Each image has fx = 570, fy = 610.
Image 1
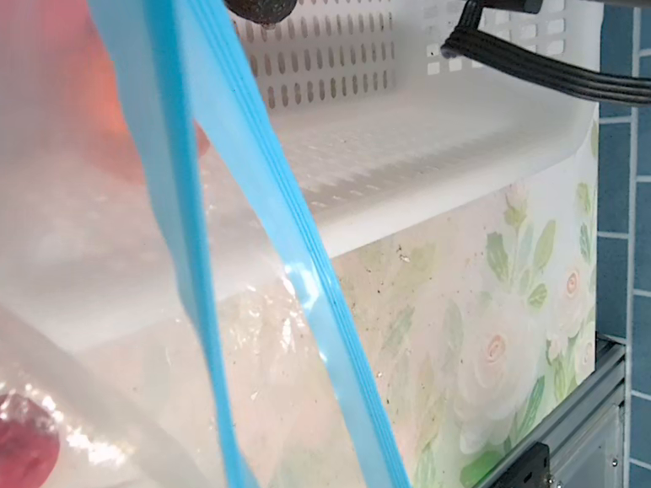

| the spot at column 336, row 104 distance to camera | 13.8 inches. |
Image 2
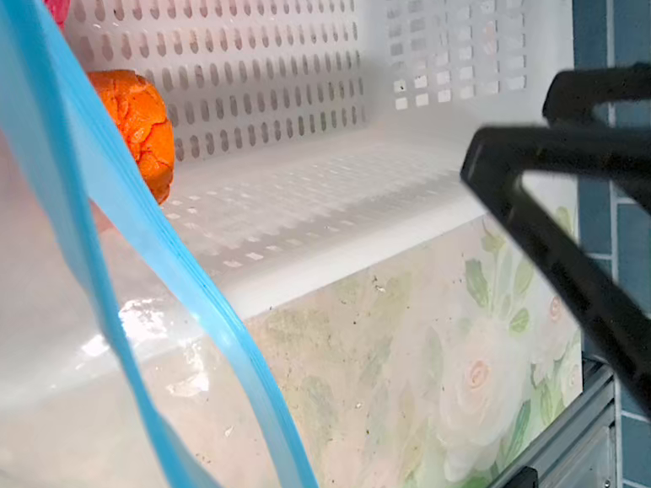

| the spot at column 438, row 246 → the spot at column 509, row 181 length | 13.3 inches. |
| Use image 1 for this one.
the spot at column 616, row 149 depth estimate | 27.7 inches. |
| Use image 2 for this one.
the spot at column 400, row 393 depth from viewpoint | 17.5 inches. |
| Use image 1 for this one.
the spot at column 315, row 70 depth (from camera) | 13.2 inches. |
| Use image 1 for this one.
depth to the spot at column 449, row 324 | 18.4 inches. |
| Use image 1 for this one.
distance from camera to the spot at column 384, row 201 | 8.9 inches. |
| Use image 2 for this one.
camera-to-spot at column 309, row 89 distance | 14.0 inches. |
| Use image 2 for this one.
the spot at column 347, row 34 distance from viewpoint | 14.7 inches. |
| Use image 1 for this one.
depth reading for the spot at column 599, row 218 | 29.0 inches. |
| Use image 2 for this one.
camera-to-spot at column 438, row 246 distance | 18.4 inches. |
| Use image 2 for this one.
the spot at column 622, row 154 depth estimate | 5.0 inches. |
